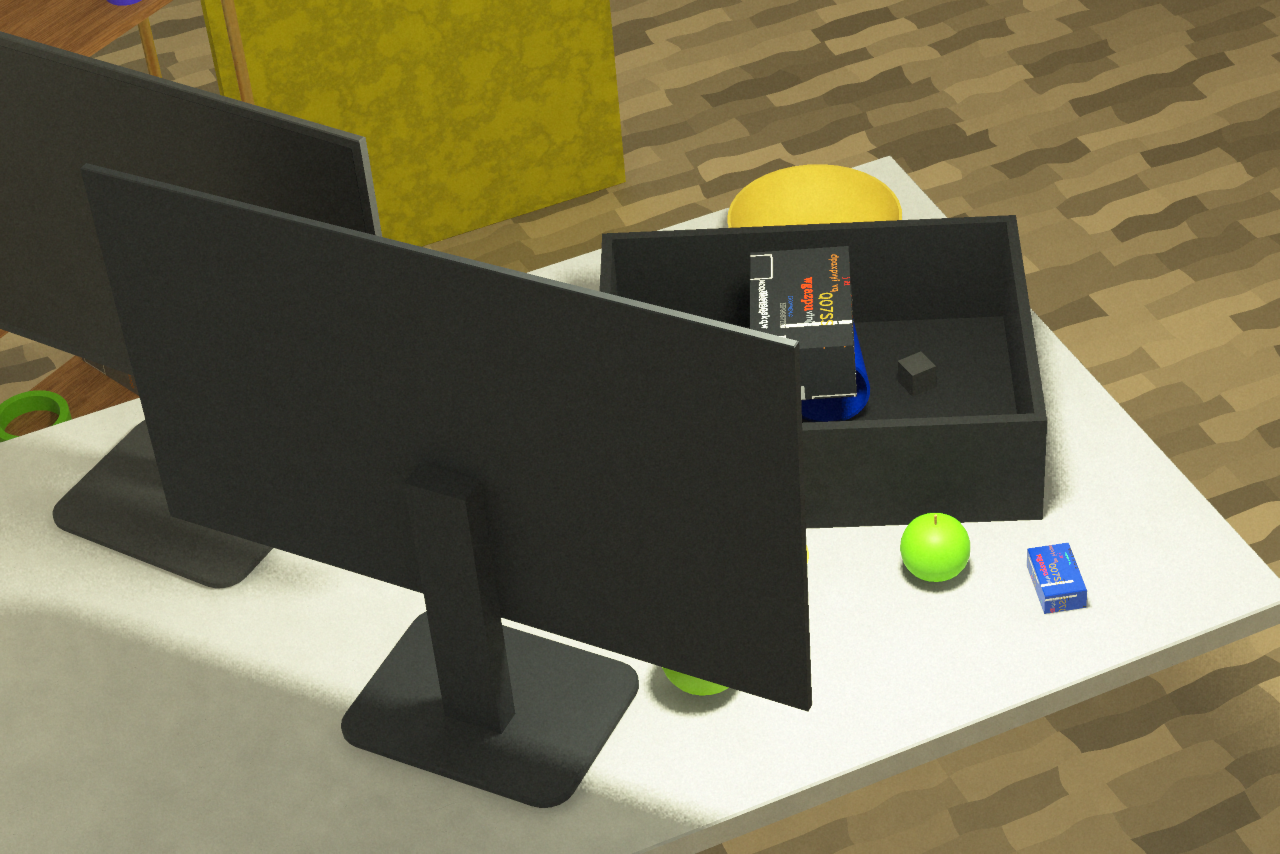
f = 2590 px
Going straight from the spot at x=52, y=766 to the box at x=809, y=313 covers 78 cm.
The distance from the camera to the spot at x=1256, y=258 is 375 cm.
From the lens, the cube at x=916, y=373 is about 247 cm away.
